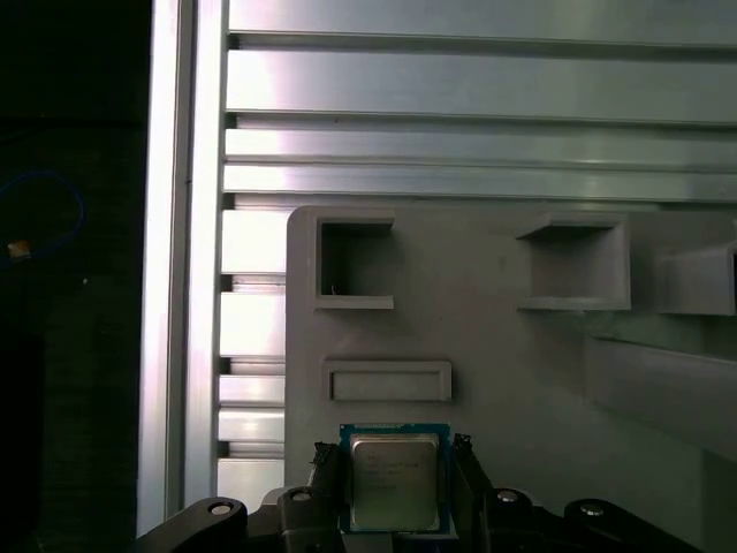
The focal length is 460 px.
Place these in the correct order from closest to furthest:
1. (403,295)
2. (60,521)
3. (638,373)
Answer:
(638,373) → (403,295) → (60,521)

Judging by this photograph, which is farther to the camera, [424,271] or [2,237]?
[2,237]

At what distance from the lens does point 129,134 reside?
1058 mm

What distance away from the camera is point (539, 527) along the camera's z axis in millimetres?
106

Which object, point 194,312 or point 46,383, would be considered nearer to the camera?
point 194,312

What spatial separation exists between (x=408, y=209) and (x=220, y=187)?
3.62 inches

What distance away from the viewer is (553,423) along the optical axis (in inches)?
8.43

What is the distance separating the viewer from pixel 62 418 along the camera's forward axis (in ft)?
3.387

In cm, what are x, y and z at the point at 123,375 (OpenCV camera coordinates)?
(-56.4, 21.4, 104.0)

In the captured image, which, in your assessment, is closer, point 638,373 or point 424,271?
point 638,373

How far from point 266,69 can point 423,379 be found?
0.168 m

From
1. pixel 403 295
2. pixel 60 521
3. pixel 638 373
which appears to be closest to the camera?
pixel 638 373

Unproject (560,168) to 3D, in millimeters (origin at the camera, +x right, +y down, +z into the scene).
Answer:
(95, -56, 226)

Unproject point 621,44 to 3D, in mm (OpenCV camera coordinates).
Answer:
(128, -120, 228)

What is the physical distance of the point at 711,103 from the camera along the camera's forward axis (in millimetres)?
228

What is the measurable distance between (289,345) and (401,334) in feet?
0.172

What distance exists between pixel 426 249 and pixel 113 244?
1.044 m

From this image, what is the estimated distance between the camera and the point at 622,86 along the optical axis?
0.745 feet

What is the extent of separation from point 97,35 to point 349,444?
4.191 feet

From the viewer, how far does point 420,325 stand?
214 millimetres

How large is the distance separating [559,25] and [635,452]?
21.3 cm

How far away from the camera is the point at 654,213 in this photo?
8.64 inches

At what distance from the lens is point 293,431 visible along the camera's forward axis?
0.691 feet
